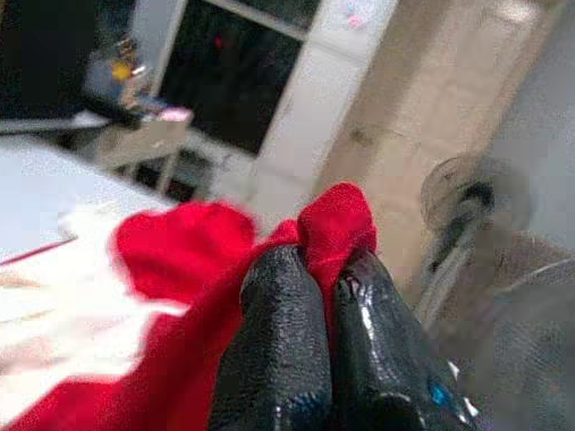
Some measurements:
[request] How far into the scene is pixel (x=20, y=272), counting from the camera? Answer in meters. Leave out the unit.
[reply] 0.300
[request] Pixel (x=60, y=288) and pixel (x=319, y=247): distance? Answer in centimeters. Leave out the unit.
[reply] 27.6
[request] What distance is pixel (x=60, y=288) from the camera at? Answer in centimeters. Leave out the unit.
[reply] 30.3
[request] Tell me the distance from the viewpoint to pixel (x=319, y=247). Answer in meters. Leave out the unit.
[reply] 0.080
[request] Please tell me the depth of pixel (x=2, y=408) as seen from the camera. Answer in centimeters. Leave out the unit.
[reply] 24.2
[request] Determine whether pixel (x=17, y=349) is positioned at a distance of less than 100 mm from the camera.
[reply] no
